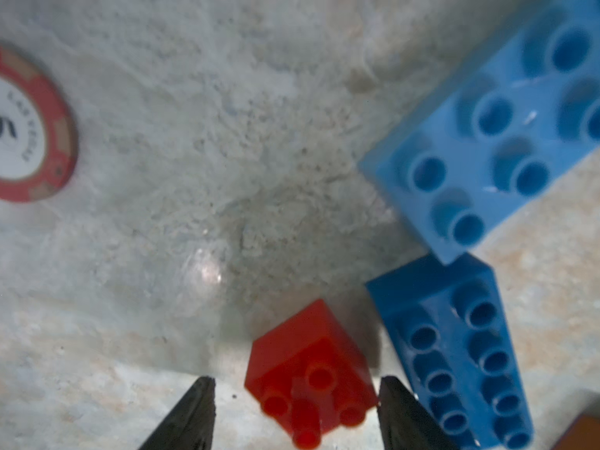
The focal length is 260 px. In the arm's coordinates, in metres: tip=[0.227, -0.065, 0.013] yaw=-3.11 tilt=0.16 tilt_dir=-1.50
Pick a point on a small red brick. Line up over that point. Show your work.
Small red brick: pixel (304, 362)
Going straight down, the gripper lands at: (296, 385)
Gap right in the image ≈ 0.003 m
Gap up in the image ≈ 0.020 m
Image right, in the arm's axes = (cos(yaw), sin(yaw)) = (cos(-3.11), sin(-3.11)) = (-1.000, -0.032)
Image up, in the arm's axes = (-sin(yaw), cos(yaw)) = (0.032, -1.000)
Move = gap right × image right + gap up × image up = 0.003 × (-1.000, -0.032) + 0.020 × (0.032, -1.000) = (-0.002, -0.020) m
New position = tip + move = (0.227, -0.065) + (-0.002, -0.020) = (0.225, -0.085) m
Distance to move = √((-0.002)² + (-0.020)²) = 0.02010 m
Lined up before moving (within 0.02 m)? 0.02010 ≥ 0.02, so no
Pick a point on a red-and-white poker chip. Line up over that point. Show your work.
Red-and-white poker chip: pixel (2, 121)
Going straight down, the gripper lands at: (296, 385)
Gap right in the image ≈ -0.083 m
Gap up in the image ≈ 0.084 m
Image right, in the arm's axes = (cos(yaw), sin(yaw)) = (cos(-3.11), sin(-3.11)) = (-1.000, -0.032)
Image up, in the arm's axes = (-sin(yaw), cos(yaw)) = (0.032, -1.000)
Move = gap right × image right + gap up × image up = -0.083 × (-1.000, -0.032) + 0.084 × (0.032, -1.000) = (0.086, -0.081) m
New position = tip + move = (0.227, -0.065) + (0.086, -0.081) = (0.313, -0.146) m
Distance to move = √(0.086² + (-0.081)²) = 0.118 m
Lined up before moving (within 0.02 m)? 0.118 ≥ 0.02, so no
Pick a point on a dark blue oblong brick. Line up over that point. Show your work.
Dark blue oblong brick: pixel (460, 362)
Going straight down, the gripper lands at: (296, 385)
Gap right in the image ≈ 0.050 m
Gap up in the image ≈ 0.018 m
Image right, in the arm's axes = (cos(yaw), sin(yaw)) = (cos(-3.11), sin(-3.11)) = (-1.000, -0.032)
Image up, in the arm's axes = (-sin(yaw), cos(yaw)) = (0.032, -1.000)
Move = gap right × image right + gap up × image up = 0.050 × (-1.000, -0.032) + 0.018 × (0.032, -1.000) = (-0.049, -0.020) m
New position = tip + move = (0.227, -0.065) + (-0.049, -0.020) = (0.178, -0.085) m
Distance to move = √((-0.049)² + (-0.020)²) = 0.053 m
Lined up before moving (within 0.02 m)? 0.053 ≥ 0.02, so no
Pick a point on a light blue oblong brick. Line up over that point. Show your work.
Light blue oblong brick: pixel (513, 133)
Going straight down, the gripper lands at: (296, 385)
Gap right in the image ≈ 0.049 m
Gap up in the image ≈ 0.080 m
Image right, in the arm's axes = (cos(yaw), sin(yaw)) = (cos(-3.11), sin(-3.11)) = (-1.000, -0.032)
Image up, in the arm's axes = (-sin(yaw), cos(yaw)) = (0.032, -1.000)
Move = gap right × image right + gap up × image up = 0.049 × (-1.000, -0.032) + 0.080 × (0.032, -1.000) = (-0.046, -0.082) m
New position = tip + move = (0.227, -0.065) + (-0.046, -0.082) = (0.181, -0.147) m
Distance to move = √((-0.046)² + (-0.082)²) = 0.094 m
Lined up before moving (within 0.02 m)? 0.094 ≥ 0.02, so no
